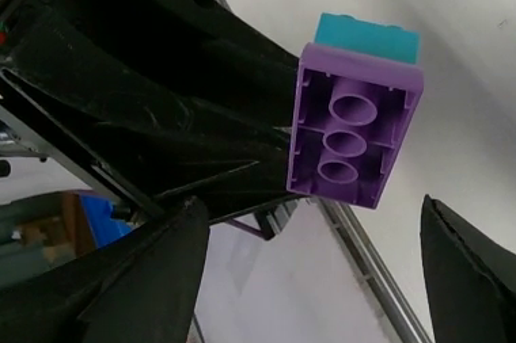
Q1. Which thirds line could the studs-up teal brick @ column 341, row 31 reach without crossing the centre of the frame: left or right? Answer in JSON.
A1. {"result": "right"}

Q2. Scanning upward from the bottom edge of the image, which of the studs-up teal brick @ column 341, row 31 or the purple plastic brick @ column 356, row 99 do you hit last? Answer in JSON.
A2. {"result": "the studs-up teal brick"}

